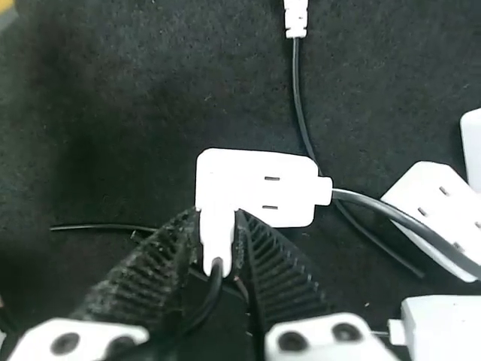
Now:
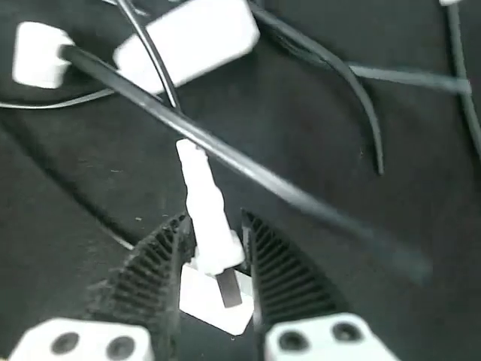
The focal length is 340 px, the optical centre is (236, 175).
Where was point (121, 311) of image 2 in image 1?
on the gripper
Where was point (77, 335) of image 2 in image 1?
on the gripper
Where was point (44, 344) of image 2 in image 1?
on the gripper
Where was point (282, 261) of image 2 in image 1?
on the gripper
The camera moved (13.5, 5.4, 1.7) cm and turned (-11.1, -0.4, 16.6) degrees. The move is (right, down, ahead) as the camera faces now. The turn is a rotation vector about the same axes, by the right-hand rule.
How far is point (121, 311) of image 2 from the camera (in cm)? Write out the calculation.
Match in image 1: it moves with the camera, so can't triangulate
Depth by eye ≈ 8.2 cm
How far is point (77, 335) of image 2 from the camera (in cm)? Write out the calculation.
Match in image 1: it moves with the camera, so can't triangulate
Depth by eye ≈ 7.3 cm
